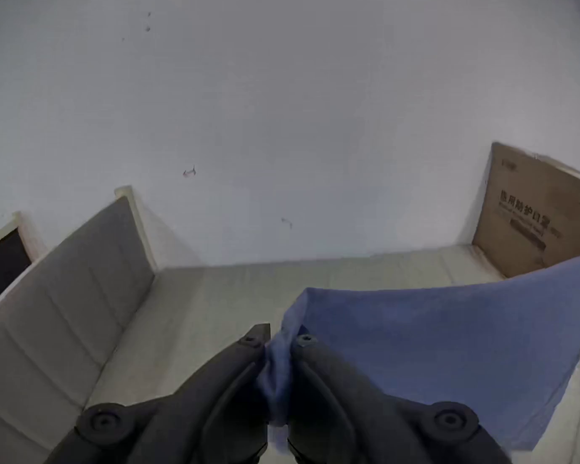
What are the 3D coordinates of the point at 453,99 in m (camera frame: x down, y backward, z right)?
(-0.479, -0.662, 0.609)

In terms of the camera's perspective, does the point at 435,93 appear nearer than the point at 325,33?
No

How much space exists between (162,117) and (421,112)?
0.894m

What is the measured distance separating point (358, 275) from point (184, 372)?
65.4cm

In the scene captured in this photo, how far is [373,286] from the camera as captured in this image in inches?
30.90

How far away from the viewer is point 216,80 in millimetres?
628

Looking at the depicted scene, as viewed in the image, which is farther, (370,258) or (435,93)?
(370,258)

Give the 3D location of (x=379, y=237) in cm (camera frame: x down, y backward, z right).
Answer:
(2.1, -92.6, 36.2)

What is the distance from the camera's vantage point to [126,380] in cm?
46.7

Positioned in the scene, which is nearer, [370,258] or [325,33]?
[325,33]

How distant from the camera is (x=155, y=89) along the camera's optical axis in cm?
61.7

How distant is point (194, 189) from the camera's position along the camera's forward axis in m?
0.800

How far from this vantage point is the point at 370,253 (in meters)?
0.959

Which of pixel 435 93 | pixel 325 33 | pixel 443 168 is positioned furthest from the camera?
pixel 443 168

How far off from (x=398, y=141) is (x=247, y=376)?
0.862 metres

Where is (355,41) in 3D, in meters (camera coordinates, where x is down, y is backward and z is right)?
(-0.596, -0.579, 0.215)

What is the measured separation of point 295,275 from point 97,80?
1.056 m

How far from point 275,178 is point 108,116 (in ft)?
2.211

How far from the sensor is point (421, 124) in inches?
28.10

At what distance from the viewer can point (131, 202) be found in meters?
0.773

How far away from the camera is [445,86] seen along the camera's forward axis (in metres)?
0.640

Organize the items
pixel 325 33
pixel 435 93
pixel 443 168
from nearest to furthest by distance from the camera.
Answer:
1. pixel 325 33
2. pixel 435 93
3. pixel 443 168

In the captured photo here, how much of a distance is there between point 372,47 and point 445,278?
0.849 m
